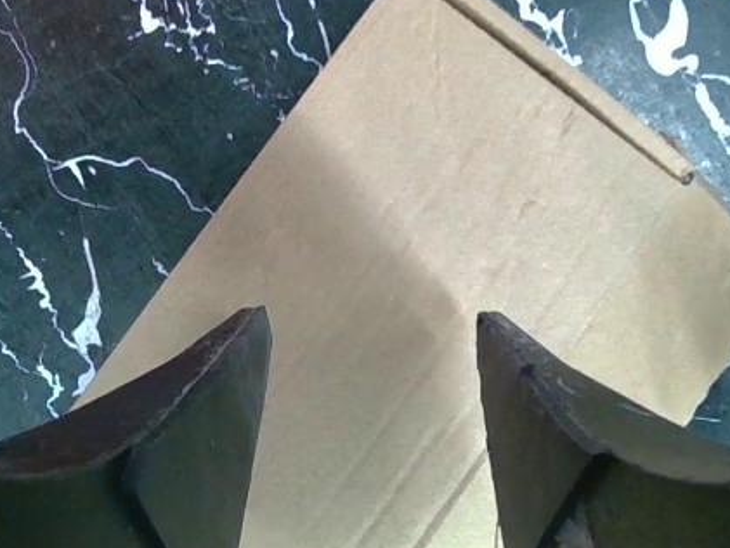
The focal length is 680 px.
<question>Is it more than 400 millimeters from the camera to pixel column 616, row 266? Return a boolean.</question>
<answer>False</answer>
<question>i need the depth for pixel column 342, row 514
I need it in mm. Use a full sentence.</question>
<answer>From the viewpoint of this photo, pixel column 342, row 514 is 168 millimeters away.</answer>
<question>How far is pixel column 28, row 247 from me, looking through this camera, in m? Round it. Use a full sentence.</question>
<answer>Pixel column 28, row 247 has a depth from the camera of 0.21 meters.</answer>
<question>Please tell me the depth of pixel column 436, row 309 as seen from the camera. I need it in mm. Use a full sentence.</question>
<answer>From the lens, pixel column 436, row 309 is about 166 millimeters away.</answer>
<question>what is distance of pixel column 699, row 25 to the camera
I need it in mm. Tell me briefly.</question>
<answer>The depth of pixel column 699, row 25 is 222 millimeters.</answer>
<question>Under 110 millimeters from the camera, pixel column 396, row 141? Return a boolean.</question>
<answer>False</answer>
